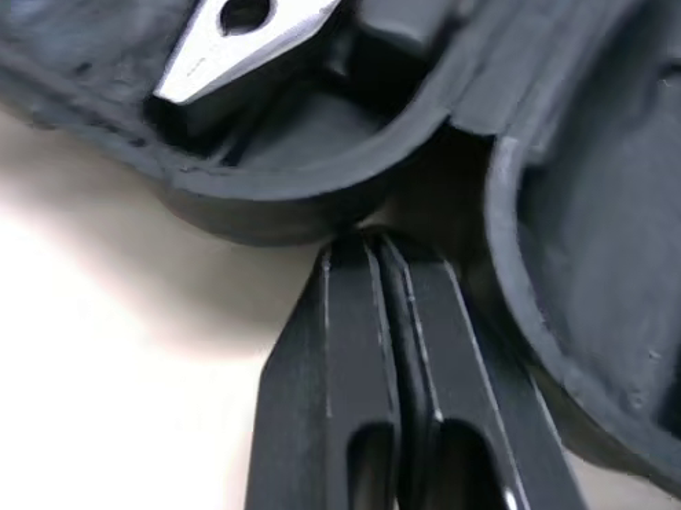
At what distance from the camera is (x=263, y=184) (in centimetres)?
7.4

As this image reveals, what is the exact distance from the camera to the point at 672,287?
3.73 inches

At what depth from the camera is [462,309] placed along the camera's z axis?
0.07 metres

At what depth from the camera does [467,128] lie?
0.257ft

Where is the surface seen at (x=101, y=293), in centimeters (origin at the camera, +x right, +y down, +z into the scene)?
(-4.7, 0.7, 10.5)

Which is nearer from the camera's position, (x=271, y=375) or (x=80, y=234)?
(x=271, y=375)

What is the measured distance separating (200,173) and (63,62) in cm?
3.5

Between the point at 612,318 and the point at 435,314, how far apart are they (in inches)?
1.73

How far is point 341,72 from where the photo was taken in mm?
96

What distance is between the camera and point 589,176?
0.329 feet

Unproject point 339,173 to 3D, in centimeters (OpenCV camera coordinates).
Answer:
(0.0, -1.1, 7.4)

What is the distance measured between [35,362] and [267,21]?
75 mm

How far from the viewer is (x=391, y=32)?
0.09 m

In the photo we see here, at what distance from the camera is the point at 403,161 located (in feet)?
0.26

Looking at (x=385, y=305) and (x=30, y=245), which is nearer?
(x=385, y=305)

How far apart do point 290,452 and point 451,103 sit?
5.5 cm

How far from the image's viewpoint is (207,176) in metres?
0.08

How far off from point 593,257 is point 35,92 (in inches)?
3.96

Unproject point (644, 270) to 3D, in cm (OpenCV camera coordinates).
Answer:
(5.5, 0.3, 9.7)

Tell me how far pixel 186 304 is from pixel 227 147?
3.2 centimetres
